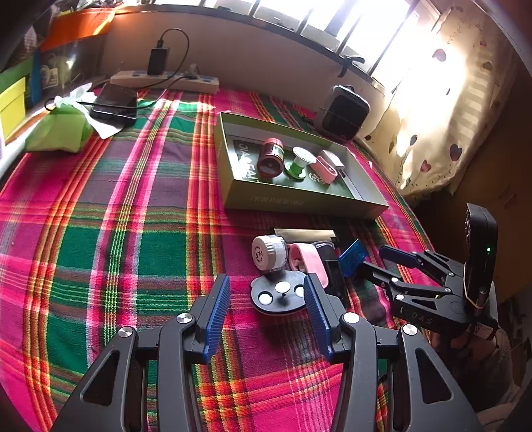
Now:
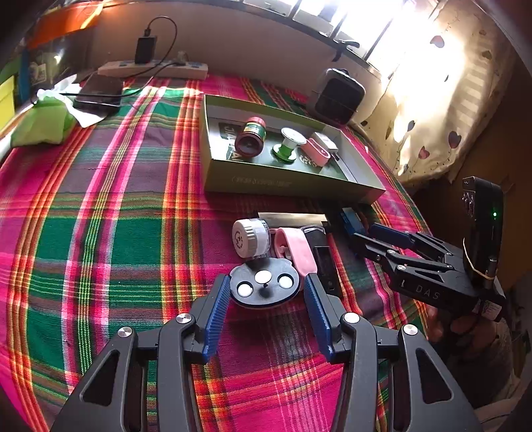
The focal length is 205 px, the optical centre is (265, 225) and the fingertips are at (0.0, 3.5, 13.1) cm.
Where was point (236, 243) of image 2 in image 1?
[256, 257]
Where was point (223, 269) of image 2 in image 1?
[244, 280]
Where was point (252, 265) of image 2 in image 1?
[269, 276]
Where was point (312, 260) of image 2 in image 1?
[324, 273]
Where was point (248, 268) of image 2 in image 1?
[267, 279]
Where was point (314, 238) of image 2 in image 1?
[324, 253]
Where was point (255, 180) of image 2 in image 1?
[271, 199]
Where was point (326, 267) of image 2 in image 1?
[335, 279]
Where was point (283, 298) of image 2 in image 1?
[298, 307]
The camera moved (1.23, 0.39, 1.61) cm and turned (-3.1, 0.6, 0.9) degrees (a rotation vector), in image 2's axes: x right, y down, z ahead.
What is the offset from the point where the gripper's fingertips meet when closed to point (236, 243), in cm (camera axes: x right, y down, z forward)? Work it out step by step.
In image 1: (256, 257)
Lens distortion: small
Corrected for the turn = (256, 257) rotated by (3.1, -0.6, -0.9) degrees = (254, 246)
Shift in x = 254 - 236 = 18 px
Pixels from centre = 254 - 265 = -11 px
Depth = (focal length · move right - pixels from centre · move ahead) / shift = (205 · 1.23 - (-11) · 1.61) / 18 = (252.15 - (-17.71)) / 18 = 269.86 / 18 = 15.0 cm
Right of the camera = (x - centre x) · depth / focal length = (236 - 265) · 15.0 / 205 = -2.1 cm
Down from the camera = (y - centre y) · depth / focal length = (243 - 225) · 15.0 / 205 = 1.3 cm
Offset = (right, down, depth) - fingertips = (-2.1, 1.3, 15.0) - (0.0, 3.5, 13.1) = (-2.1, -2.2, 1.9) cm
Between the fingers? no
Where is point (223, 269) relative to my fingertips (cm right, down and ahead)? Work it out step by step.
In image 1: (244, 280)
Lens distortion: small
Corrected for the turn = (244, 280) rotated by (3.1, -0.6, -0.9) degrees = (243, 269)
Shift in x = 243 - 223 = 20 px
Pixels from centre = 243 - 265 = -22 px
Depth = (focal length · move right - pixels from centre · move ahead) / shift = (205 · 1.23 - (-22) · 1.61) / 20 = (252.15 - (-35.42)) / 20 = 287.57 / 20 = 14.4 cm
Right of the camera = (x - centre x) · depth / focal length = (223 - 265) · 14.4 / 205 = -3.0 cm
Down from the camera = (y - centre y) · depth / focal length = (269 - 225) · 14.4 / 205 = 3.1 cm
Offset = (right, down, depth) - fingertips = (-3.0, 3.1, 14.4) - (0.0, 3.5, 13.1) = (-3.0, -0.4, 1.3) cm
Between the fingers? maybe
